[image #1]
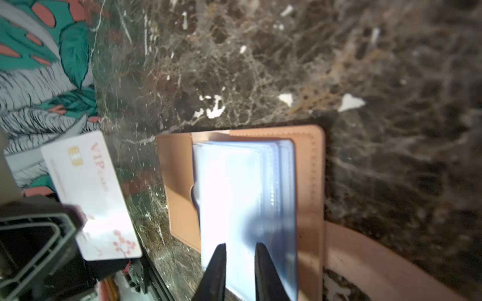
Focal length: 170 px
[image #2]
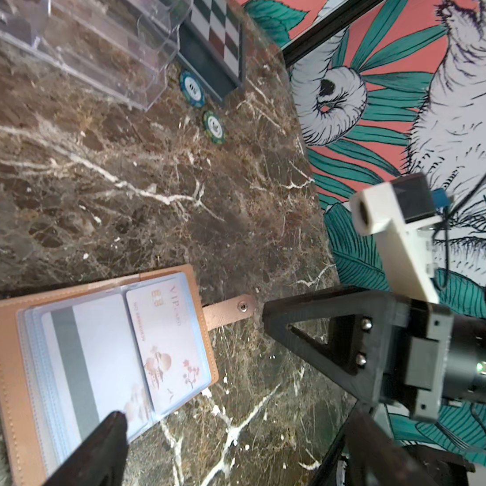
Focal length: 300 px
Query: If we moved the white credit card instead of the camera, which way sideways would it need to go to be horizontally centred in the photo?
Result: right
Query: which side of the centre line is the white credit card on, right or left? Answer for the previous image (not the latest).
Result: left
